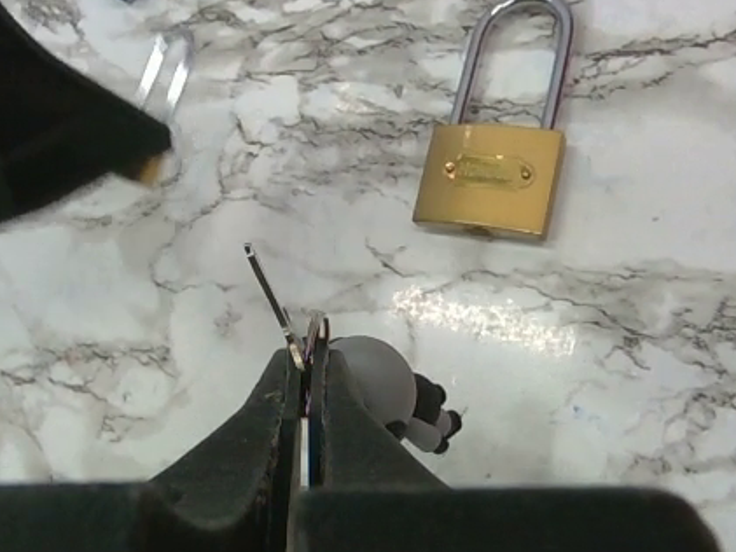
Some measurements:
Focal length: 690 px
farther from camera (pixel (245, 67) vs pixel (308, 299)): pixel (245, 67)
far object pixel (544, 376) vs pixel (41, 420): pixel (41, 420)
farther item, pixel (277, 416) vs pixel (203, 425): pixel (203, 425)
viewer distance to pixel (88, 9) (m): 0.45
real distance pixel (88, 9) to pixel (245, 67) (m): 0.15
